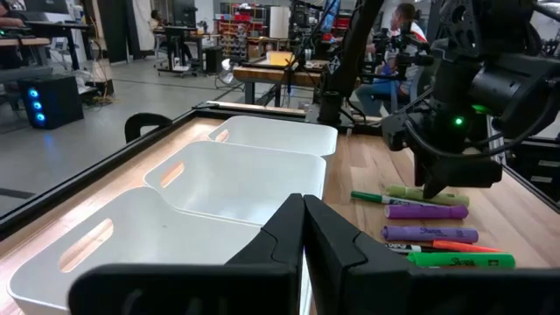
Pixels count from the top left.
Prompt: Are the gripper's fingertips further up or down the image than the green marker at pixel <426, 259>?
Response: up

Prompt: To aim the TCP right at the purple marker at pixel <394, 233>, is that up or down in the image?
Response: down

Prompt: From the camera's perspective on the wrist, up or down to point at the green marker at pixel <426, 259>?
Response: down

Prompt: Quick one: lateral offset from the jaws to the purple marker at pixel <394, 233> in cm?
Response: 13.0 cm to the right

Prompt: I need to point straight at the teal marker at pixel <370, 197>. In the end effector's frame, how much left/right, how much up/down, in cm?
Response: 12.5 cm to the right, 14.8 cm down

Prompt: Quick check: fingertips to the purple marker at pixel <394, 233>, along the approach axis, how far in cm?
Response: 20.4 cm

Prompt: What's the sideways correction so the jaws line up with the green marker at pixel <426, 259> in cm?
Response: 15.0 cm to the right

